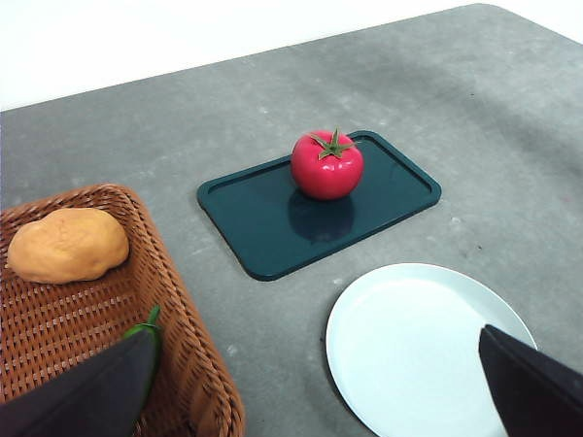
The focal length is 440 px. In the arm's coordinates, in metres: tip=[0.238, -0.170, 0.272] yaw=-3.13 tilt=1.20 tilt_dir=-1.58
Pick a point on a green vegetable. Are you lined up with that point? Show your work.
Green vegetable: at (154, 316)
Spot straight below the gripper: below the picture
Error right in the picture: about -0.127 m
Error up in the picture: about 0.152 m
Picture right, in the arm's axes = (cos(yaw), sin(yaw)) = (cos(-3.13), sin(-3.13)) = (-1.000, -0.012)
Picture up, in the arm's axes = (-sin(yaw), cos(yaw)) = (0.012, -1.000)
Move = error right * picture right + error up * picture up = -0.127 * (-1.000, -0.012) + 0.152 * (0.012, -1.000) = (0.129, -0.150) m
New position = tip + move = (0.238, -0.170) + (0.129, -0.150) = (0.367, -0.320) m
Distance to move = sqrt(0.129^2 + (-0.150)^2) = 0.198 m
Lined up (within 0.02 m)? 0.198 >= 0.02, so no
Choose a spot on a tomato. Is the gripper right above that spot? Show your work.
Tomato: at (327, 165)
Spot straight below the gripper: below the picture
Error right in the picture: about 0.017 m
Error up in the picture: about 0.336 m
Picture right, in the arm's axes = (cos(yaw), sin(yaw)) = (cos(-3.13), sin(-3.13)) = (-1.000, -0.012)
Picture up, in the arm's axes = (-sin(yaw), cos(yaw)) = (0.012, -1.000)
Move = error right * picture right + error up * picture up = 0.017 * (-1.000, -0.012) + 0.336 * (0.012, -1.000) = (-0.013, -0.336) m
New position = tip + move = (0.238, -0.170) + (-0.013, -0.336) = (0.225, -0.506) m
Distance to move = sqrt((-0.013)^2 + (-0.336)^2) = 0.336 m
Lined up (within 0.02 m)? 0.336 >= 0.02, so no
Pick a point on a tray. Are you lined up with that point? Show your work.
Tray: at (254, 223)
Spot straight below the gripper: below the picture
Error right in the picture: about -0.063 m
Error up in the picture: about 0.301 m
Picture right, in the arm's axes = (cos(yaw), sin(yaw)) = (cos(-3.13), sin(-3.13)) = (-1.000, -0.012)
Picture up, in the arm's axes = (-sin(yaw), cos(yaw)) = (0.012, -1.000)
Move = error right * picture right + error up * picture up = -0.063 * (-1.000, -0.012) + 0.301 * (0.012, -1.000) = (0.067, -0.300) m
New position = tip + move = (0.238, -0.170) + (0.067, -0.300) = (0.305, -0.470) m
Distance to move = sqrt(0.067^2 + (-0.300)^2) = 0.307 m
Lined up (within 0.02 m)? 0.307 >= 0.02, so no
